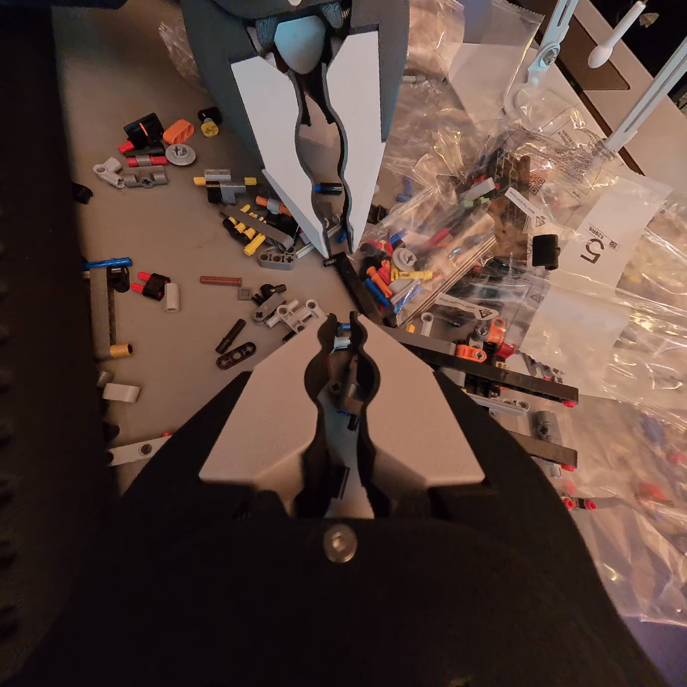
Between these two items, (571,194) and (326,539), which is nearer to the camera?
(326,539)

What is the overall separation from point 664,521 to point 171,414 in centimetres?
28.3

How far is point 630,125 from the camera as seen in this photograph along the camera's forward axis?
0.817 ft

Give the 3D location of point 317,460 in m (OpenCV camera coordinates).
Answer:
(-0.007, 0.030, 0.073)

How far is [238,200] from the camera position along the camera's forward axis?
20.3cm

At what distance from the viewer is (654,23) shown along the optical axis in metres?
1.277

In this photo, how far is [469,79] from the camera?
301mm

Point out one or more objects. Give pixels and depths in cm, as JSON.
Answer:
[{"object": "small grey assembly", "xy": [347, 394], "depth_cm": 15.9}]

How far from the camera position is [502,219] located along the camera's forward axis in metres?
0.202

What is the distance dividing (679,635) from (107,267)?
0.395 meters

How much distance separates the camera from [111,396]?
5.67 inches

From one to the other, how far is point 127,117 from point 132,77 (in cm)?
4.2

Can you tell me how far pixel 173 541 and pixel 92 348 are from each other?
0.460 feet

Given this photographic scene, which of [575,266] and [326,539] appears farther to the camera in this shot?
[575,266]

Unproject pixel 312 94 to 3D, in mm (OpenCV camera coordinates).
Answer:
(-18, -144, 167)

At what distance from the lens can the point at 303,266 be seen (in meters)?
0.197

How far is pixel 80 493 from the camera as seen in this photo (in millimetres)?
121
